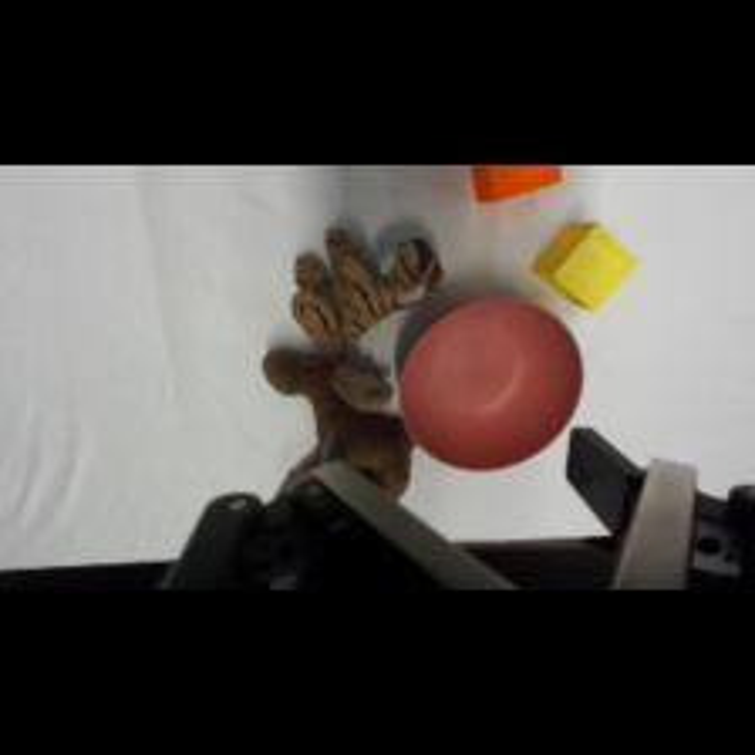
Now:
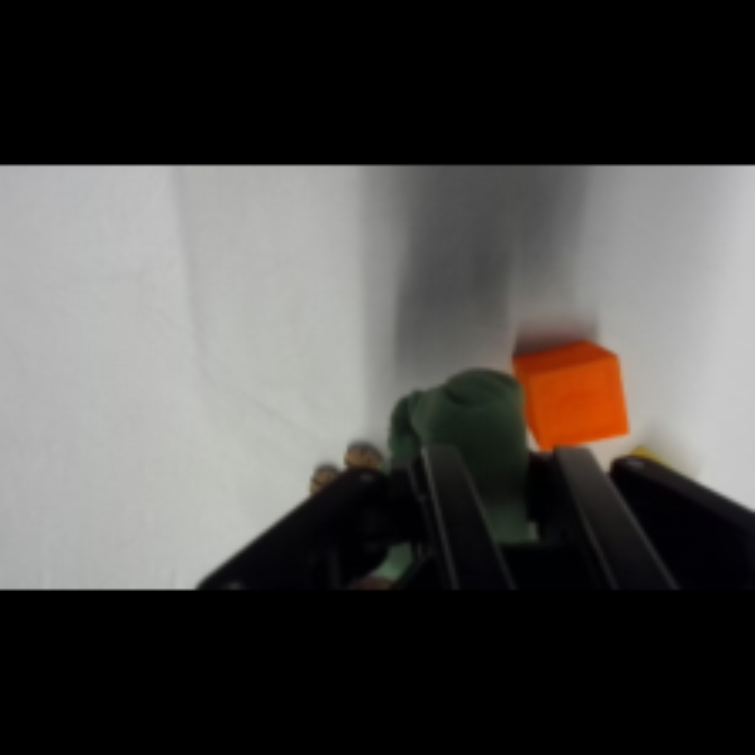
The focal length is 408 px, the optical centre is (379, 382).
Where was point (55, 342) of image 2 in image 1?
out of view
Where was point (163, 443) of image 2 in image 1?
[148, 236]
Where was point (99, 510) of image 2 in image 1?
[84, 314]
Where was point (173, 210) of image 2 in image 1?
out of view
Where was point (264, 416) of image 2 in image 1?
[248, 203]
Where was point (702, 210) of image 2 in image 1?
out of view
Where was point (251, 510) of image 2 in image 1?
[237, 304]
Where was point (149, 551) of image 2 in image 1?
[139, 355]
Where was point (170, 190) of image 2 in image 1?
out of view
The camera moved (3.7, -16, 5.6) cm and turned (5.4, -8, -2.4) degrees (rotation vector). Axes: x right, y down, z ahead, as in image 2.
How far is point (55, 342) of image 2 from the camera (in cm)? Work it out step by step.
In image 1: out of view, so can't triangulate
Estimated depth ~ 34.3 cm
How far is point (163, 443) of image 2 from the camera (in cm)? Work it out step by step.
In image 1: (148, 236)
Lens distortion: small
Without the rotation = (148, 236) rotated by (-5.4, 8, 2.4) degrees = (228, 278)
Shift in y = 278 - 443 = -165 px
Pixels from centre = 278 - 382 = -104 px
Depth = (focal length * move down - pixels from centre * move ahead) / shift = (408 * (-16) - (-104) * 5.6) / (-165) = (-6528 - (-582.4)) / (-165) = -5945.6 / (-165) = 36.0 cm
